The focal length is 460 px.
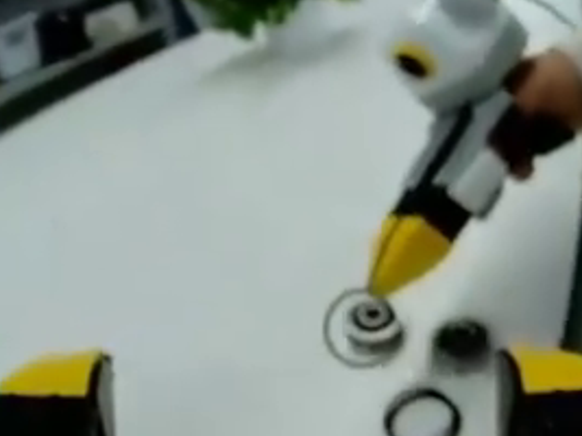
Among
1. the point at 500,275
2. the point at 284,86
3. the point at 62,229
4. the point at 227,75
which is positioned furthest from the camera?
the point at 227,75

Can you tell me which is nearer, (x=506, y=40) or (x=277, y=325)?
(x=506, y=40)

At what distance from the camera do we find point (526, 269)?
33.7 centimetres

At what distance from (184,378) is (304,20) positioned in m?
0.800

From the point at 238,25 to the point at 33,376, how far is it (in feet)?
3.080

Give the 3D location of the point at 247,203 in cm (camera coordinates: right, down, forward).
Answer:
(-4.8, -1.5, 51.0)

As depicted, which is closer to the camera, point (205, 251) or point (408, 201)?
point (408, 201)

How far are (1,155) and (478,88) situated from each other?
0.973 m

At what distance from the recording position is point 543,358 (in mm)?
100

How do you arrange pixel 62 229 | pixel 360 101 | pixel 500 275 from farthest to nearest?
pixel 360 101 → pixel 62 229 → pixel 500 275

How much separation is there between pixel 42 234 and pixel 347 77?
0.561 meters

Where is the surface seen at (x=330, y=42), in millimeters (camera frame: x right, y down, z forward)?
(91, -401, 1008)

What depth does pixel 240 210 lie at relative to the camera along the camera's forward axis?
0.503 metres

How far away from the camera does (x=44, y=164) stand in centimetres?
75.5

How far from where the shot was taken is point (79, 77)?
258.9 centimetres

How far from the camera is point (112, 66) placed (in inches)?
107.65

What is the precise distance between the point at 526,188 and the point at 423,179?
20.7 centimetres

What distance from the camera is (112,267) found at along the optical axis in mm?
460

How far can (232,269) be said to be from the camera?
0.423 meters

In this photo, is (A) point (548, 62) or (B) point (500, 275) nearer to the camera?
(A) point (548, 62)

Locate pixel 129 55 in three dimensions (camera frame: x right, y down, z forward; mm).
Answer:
(-1079, -1047, 2803)

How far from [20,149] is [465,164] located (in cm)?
93.5

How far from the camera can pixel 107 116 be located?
2.987 ft
